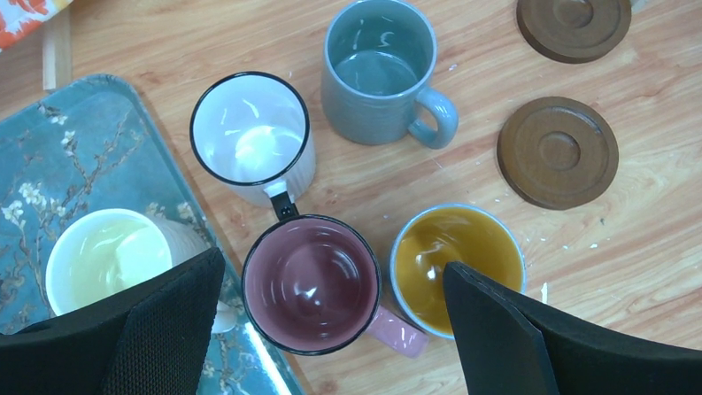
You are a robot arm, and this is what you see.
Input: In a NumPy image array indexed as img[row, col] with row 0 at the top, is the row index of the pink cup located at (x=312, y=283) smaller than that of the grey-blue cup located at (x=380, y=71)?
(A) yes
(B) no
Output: (B) no
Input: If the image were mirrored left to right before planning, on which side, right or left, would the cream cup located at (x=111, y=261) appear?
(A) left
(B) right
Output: (B) right
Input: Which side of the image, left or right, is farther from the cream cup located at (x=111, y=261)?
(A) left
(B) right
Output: (B) right
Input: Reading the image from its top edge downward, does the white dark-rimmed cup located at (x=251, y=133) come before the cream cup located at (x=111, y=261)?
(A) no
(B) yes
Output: (B) yes
